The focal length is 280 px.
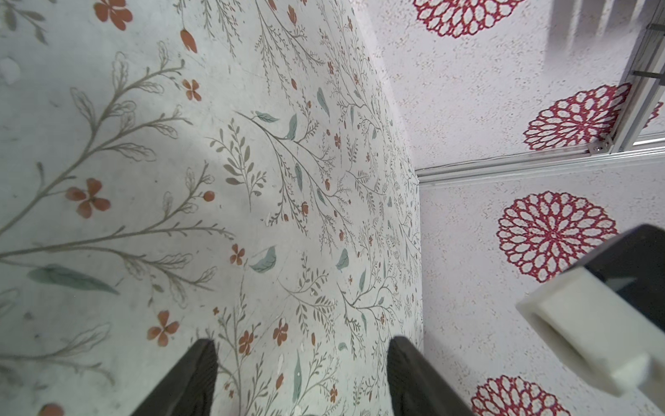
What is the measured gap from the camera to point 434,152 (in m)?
0.763

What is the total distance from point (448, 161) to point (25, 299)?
0.831 metres

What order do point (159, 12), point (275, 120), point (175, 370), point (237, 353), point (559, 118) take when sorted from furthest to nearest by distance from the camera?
point (559, 118), point (275, 120), point (237, 353), point (159, 12), point (175, 370)

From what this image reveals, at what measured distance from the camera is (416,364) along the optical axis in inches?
3.30

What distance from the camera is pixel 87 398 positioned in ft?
0.307

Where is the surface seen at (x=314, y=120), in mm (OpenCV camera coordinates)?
(-20, -82, 278)

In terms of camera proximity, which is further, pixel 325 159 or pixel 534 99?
pixel 534 99

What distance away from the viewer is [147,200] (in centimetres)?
11.7

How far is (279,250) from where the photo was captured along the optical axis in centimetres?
20.9

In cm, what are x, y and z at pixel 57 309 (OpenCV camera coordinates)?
(-9.2, 3.2, 8.8)

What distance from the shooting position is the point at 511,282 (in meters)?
0.683

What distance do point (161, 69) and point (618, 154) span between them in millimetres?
886

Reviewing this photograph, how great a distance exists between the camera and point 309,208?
0.839ft

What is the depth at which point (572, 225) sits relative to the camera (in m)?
0.676

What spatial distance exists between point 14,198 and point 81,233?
0.069 ft

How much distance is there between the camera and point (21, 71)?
82 mm

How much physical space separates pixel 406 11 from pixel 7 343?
0.552 metres

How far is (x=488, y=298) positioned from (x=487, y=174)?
0.297m

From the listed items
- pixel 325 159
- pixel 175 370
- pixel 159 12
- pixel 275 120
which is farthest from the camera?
pixel 325 159

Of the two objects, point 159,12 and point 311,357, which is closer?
point 159,12

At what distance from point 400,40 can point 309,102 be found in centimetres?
32.6

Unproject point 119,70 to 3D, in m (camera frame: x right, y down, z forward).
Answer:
(-0.091, -0.055, 0.110)

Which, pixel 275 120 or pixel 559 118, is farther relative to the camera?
pixel 559 118
